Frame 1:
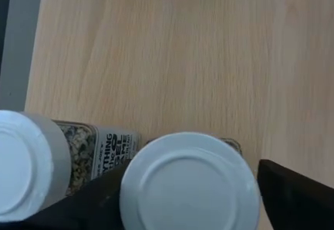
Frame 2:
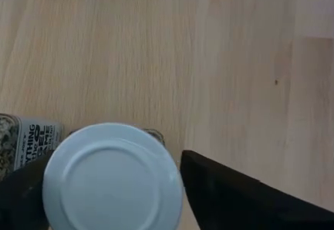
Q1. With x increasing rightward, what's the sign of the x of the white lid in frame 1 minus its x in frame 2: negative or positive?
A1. Positive.

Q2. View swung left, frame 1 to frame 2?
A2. No.

